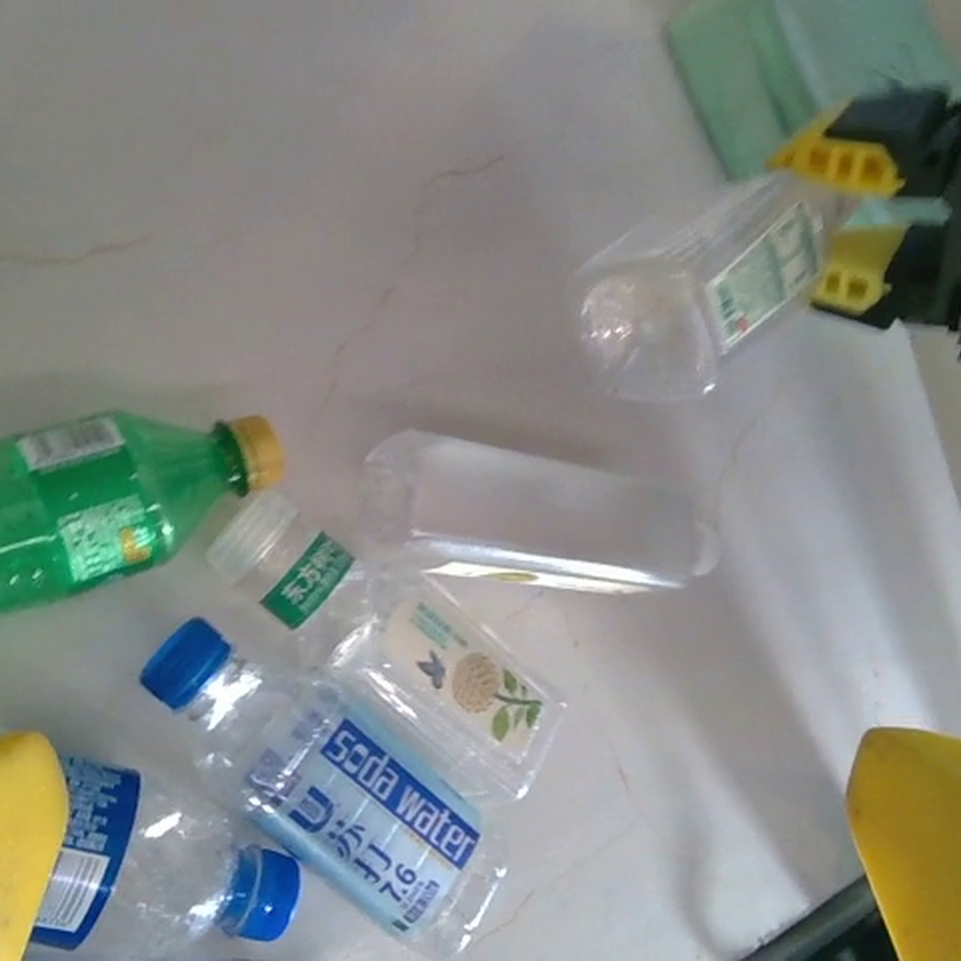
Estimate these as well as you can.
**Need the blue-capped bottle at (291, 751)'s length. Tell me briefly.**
around 0.162 meters

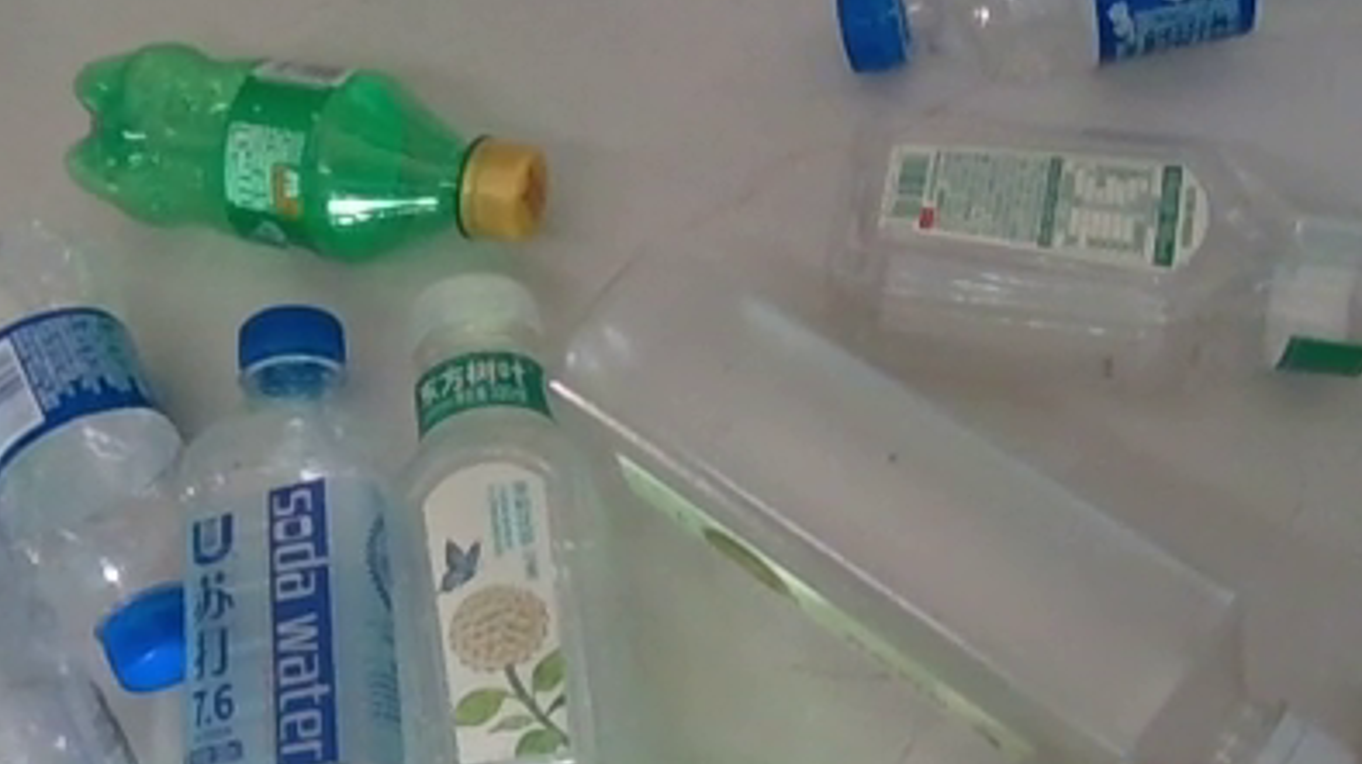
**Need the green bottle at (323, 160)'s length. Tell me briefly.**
around 0.151 meters

